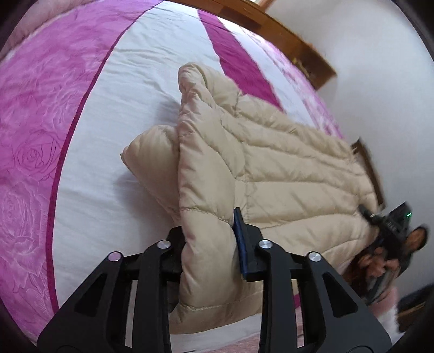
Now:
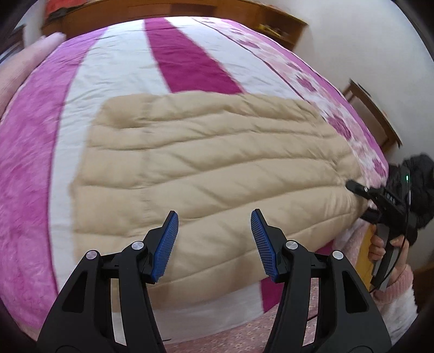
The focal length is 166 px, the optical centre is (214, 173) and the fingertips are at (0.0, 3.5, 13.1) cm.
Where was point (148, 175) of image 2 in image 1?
[251, 170]
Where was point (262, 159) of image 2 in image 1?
[323, 183]
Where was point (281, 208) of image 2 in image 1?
[329, 225]
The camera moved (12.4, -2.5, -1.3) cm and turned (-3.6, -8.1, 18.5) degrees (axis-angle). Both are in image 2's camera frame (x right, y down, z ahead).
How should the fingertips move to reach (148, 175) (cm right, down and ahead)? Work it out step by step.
Same point in image 1: (251, 170)
Lens distortion: small
Without the rotation = (251, 170) rotated by (3.6, 8.1, -18.5) degrees = (272, 143)
Disparity in x = 272 − 148 = 124 px
Pixels from centre = 272 − 214 = 58 px
Depth = (focal length × move right − pixels from centre × move ahead) / disparity = (166 × 12.4 − 58 × (-1.3)) / 124 = (2058.4 − (-75.4)) / 124 = 2133.8 / 124 = 17.2 cm
Right of the camera ≈ -7.4 cm
Down from the camera ≈ 0.2 cm
From the fingertips = (right, down, depth) − fingertips = (-7.4, 0.2, 17.2) − (0.0, 3.5, 13.1) = (-7.4, -3.3, 4.1) cm
Between the fingers? no
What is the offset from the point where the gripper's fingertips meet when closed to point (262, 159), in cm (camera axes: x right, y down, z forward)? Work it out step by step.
Same point in image 1: (323, 183)
Lens distortion: too large to triangulate
Depth by eye ≈ 20.8 cm
Right of the camera ≈ 6.2 cm
Down from the camera ≈ -1.9 cm
From the fingertips = (right, down, depth) − fingertips = (6.2, -1.9, 20.8) − (0.0, 3.5, 13.1) = (6.2, -5.4, 7.7) cm
Between the fingers? no
